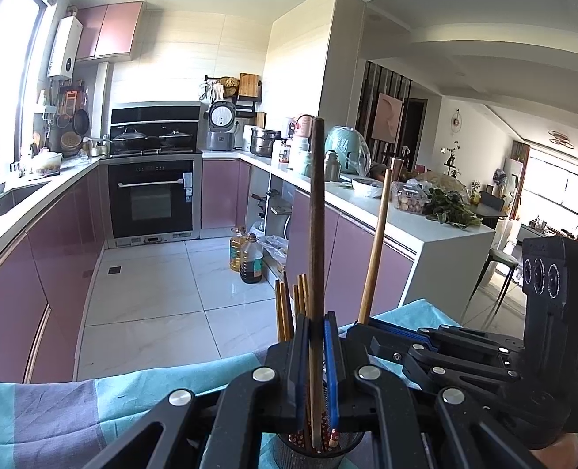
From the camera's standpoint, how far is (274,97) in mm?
2475

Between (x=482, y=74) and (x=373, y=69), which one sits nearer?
(x=482, y=74)

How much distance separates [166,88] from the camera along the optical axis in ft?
7.680

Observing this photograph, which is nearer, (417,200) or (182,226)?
(417,200)

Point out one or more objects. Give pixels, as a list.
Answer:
- lighter chopstick [375,249]

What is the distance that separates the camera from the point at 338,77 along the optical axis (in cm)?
182.5

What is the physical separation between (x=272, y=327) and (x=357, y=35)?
89.58 inches

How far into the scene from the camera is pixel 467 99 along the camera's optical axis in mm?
3326

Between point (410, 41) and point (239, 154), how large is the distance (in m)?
2.110

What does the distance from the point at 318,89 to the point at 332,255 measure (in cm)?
130.4

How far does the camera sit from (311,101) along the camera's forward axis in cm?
189.6

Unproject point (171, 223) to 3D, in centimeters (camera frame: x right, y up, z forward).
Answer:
(-112.6, 11.2, 242.5)

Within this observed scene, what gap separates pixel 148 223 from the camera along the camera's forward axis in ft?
7.600

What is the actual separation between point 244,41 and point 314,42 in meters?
1.173

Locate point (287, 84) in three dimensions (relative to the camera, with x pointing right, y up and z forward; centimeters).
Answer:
(-4.1, 138.0, 222.7)

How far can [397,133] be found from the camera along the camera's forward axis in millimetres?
3893

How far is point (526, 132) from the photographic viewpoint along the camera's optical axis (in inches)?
143.65

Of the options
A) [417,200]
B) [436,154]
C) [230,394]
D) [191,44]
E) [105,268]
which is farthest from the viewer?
[436,154]
